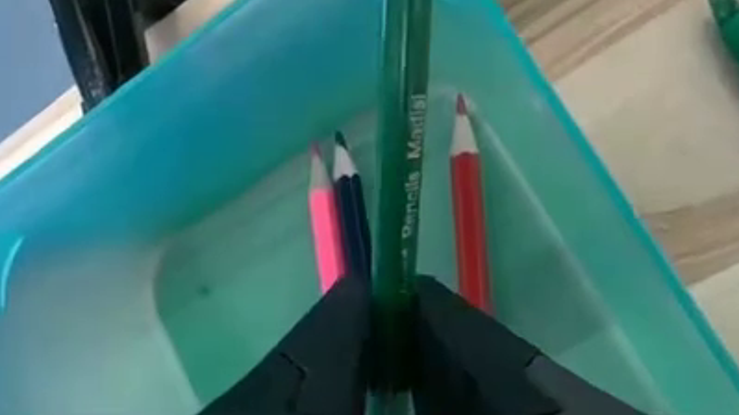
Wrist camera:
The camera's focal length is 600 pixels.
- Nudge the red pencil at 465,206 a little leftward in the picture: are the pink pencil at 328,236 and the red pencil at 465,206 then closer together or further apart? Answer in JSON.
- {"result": "closer together"}
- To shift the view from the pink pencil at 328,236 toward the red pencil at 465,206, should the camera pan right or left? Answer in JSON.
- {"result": "right"}
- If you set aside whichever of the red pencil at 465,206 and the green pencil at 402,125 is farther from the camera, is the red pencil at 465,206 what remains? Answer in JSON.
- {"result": "no"}
